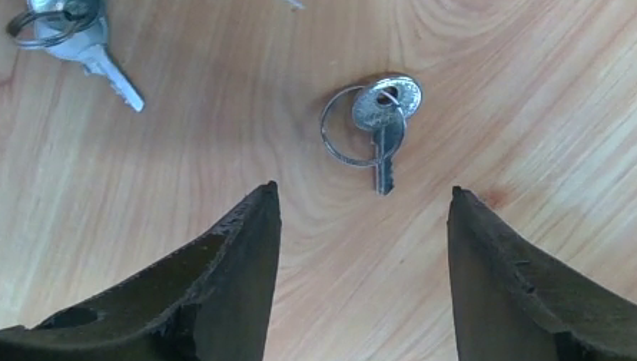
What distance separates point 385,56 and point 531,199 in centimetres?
8.0

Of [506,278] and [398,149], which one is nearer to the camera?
[506,278]

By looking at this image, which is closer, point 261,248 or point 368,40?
point 261,248

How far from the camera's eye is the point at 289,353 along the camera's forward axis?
0.243 m

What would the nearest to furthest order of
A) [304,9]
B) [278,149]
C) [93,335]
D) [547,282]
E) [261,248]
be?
[93,335]
[547,282]
[261,248]
[304,9]
[278,149]

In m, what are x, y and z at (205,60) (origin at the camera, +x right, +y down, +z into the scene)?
(-0.027, -0.029, 0.150)

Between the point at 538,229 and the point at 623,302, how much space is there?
137 mm

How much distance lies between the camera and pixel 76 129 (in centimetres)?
16.0

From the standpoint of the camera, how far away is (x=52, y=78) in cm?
14.8

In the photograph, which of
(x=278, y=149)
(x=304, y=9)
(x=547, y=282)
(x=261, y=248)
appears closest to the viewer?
(x=547, y=282)

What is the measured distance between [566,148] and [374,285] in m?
0.081

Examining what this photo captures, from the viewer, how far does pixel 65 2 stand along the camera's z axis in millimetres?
133

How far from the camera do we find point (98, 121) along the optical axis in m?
0.159

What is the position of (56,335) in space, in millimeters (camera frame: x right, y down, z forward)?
(-26, 16, 67)

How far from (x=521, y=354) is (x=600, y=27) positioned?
113mm

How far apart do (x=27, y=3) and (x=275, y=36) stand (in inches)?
2.10

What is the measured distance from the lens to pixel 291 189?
0.602 feet

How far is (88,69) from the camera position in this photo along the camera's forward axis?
14.7cm

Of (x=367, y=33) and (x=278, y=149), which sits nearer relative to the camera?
(x=367, y=33)

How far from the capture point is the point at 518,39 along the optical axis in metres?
0.157

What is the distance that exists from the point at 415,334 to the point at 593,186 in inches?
3.58

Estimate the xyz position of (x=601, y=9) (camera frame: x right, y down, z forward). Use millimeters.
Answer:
(74, -45, 154)

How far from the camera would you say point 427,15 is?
0.487 ft
